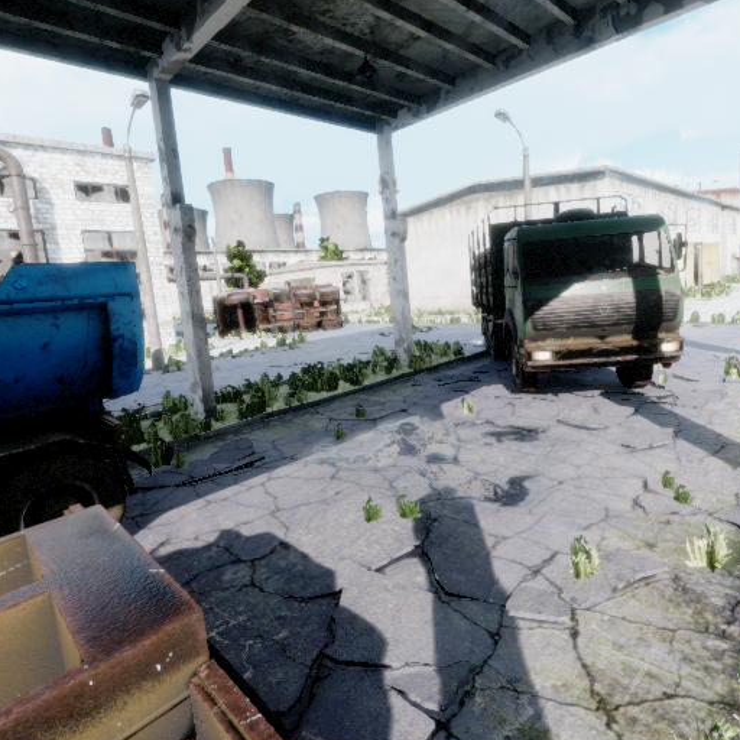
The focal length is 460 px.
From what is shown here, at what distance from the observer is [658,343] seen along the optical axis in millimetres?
8388

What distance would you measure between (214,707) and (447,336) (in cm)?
2120

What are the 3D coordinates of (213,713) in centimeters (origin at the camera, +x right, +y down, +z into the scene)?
(-50, 111, 161)

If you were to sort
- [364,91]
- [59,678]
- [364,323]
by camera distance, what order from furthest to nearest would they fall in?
[364,323] → [364,91] → [59,678]

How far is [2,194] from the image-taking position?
108ft

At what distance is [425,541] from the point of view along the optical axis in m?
5.10

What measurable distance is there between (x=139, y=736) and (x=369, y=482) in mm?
5129

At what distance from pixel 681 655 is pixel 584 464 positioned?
3390mm

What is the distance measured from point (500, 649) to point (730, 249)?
63.3 metres

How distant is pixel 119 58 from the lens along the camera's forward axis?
9.69 m

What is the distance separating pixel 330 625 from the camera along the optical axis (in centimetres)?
404

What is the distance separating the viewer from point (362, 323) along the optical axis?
34.0 meters

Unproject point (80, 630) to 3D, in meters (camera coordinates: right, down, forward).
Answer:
(-1.02, 0.91, 1.75)

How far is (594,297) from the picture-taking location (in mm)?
8387

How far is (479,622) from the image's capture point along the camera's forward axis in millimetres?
3873

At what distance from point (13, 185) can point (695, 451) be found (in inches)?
1099

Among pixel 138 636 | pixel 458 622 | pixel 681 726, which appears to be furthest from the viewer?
pixel 458 622

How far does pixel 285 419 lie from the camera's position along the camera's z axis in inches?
408

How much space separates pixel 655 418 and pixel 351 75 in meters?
10.6

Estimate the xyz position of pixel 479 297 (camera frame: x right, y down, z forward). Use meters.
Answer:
(3.64, -2.46, 15.05)

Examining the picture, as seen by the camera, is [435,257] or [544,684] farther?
[435,257]

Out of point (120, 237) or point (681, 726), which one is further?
point (120, 237)
